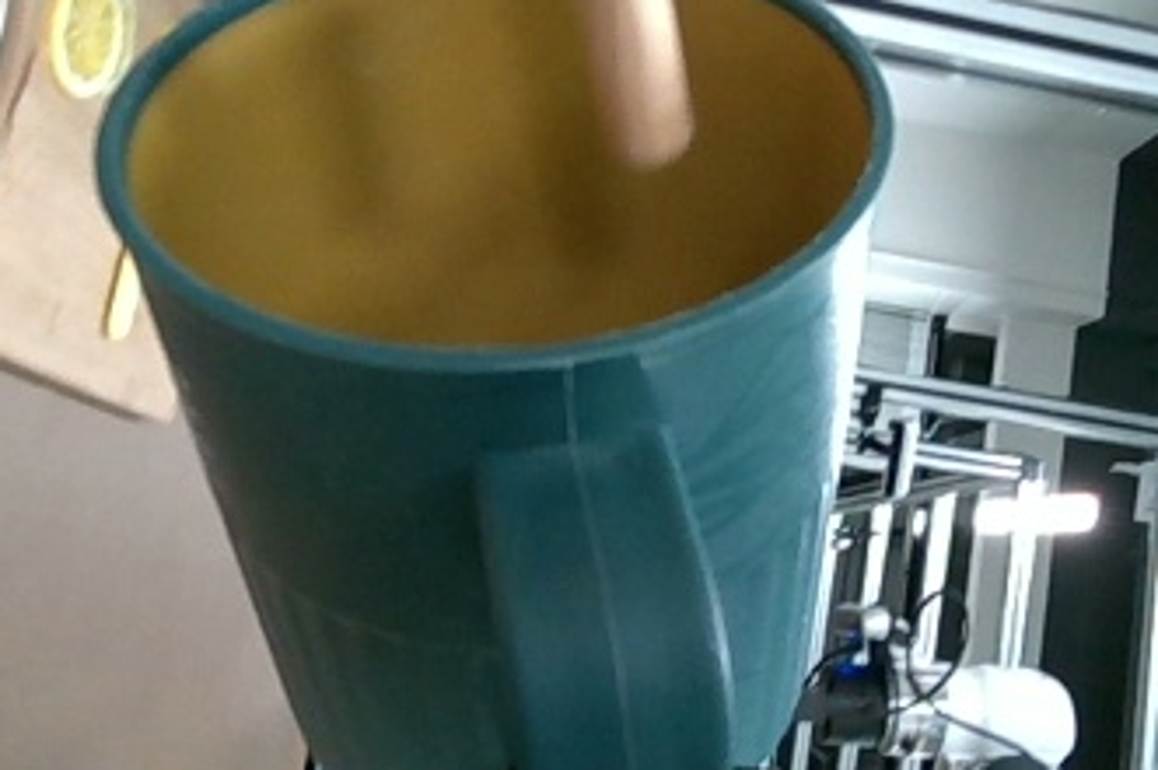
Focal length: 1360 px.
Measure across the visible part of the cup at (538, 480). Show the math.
Physical size: about 6.4 cm
Edge pixels: (189, 426), (822, 524)
Size in the image = sqrt((822 - 189)^2 + (524 - 426)^2) = 641 px
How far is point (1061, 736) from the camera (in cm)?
123.7
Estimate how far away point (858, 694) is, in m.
1.271
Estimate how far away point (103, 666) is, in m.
0.875
